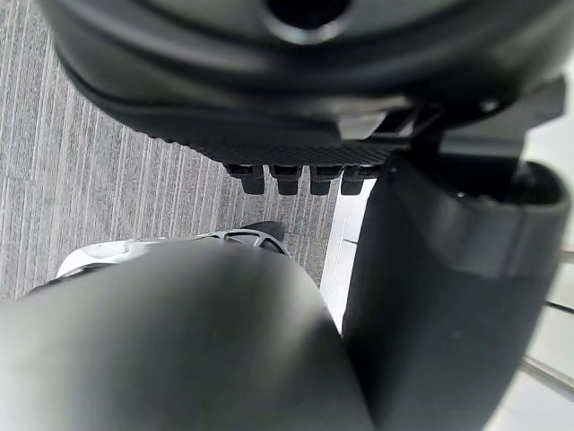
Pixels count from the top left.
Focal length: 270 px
[request] distance camera the floor near (100, 171)
[centimeters] Digits only.
[reply] 53.6
[request] Does the camera see the surface at (47, 65) from a shorter distance than the surface at (306, 393)?
[reply] nope
[request] what is distance of the surface at (183, 341) to the camera
[centimeters] Digits only.
[reply] 6.0
[request] Tell me the distance between the camera and the surface at (282, 316). [centimeters] Digits only.
[reply] 7.5
[request] What depth would a depth sensor at the camera report for the surface at (121, 219)? [centimeters] Digits only.
[reply] 55.3
[request] Is the surface at (534, 150) in front of the surface at (5, 307), as seen from the camera?
[reply] nope
